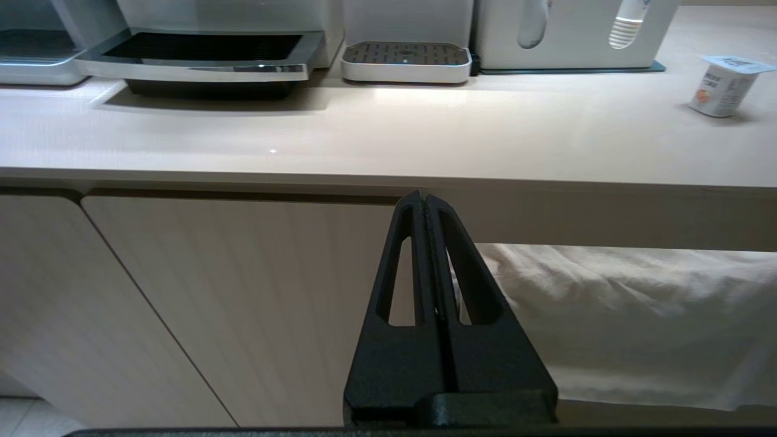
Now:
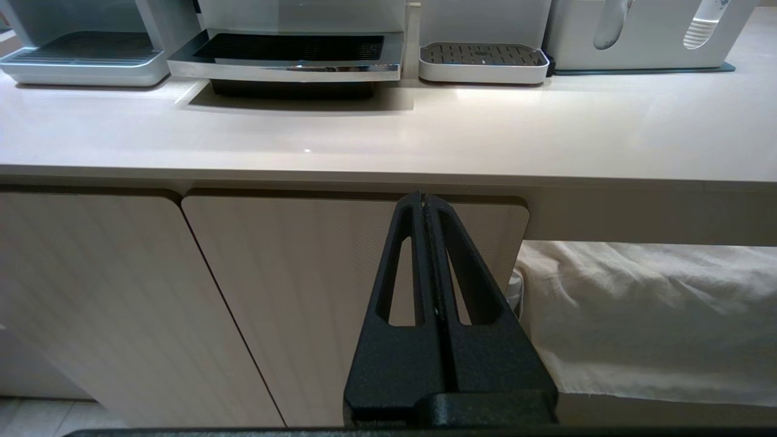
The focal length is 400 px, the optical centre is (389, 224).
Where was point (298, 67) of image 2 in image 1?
[205, 67]
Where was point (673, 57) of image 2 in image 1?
[600, 56]
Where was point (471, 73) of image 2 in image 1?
[393, 72]
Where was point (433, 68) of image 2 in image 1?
[353, 67]
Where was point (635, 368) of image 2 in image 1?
[577, 369]
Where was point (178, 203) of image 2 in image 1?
[78, 202]
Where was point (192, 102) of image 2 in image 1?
[108, 101]
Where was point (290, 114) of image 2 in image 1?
[202, 114]
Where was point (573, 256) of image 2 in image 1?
[513, 257]
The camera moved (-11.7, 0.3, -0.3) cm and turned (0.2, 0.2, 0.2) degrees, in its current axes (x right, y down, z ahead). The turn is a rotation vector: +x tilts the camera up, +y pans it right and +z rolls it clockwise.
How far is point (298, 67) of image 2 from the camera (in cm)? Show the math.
Same point in image 1: (205, 67)
Lens distortion: small
Without the rotation = (205, 67) rotated by (-0.2, -0.2, -0.2) degrees = (203, 69)
Disparity in x = 203 - 298 = -95 px
Pixels from centre = 203 - 389 = -186 px
Depth = (focal length × move right - pixels from centre × move ahead) / disparity = (400 × (-11.7) - (-186) × (-0.3)) / (-95) = (-4680 - 55.8) / (-95) = -4735.8 / (-95) = 49.9 cm
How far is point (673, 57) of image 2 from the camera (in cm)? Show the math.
Same point in image 1: (600, 56)
Lens distortion: small
Without the rotation = (600, 56) rotated by (-0.2, -0.2, -0.2) degrees = (597, 57)
Disparity in x = 597 - 673 = -76 px
Pixels from centre = 597 - 389 = 208 px
Depth = (focal length × move right - pixels from centre × move ahead) / disparity = (400 × (-11.7) - 208 × (-0.3)) / (-76) = (-4680 - (-62.4)) / (-76) = -4617.6 / (-76) = 60.8 cm
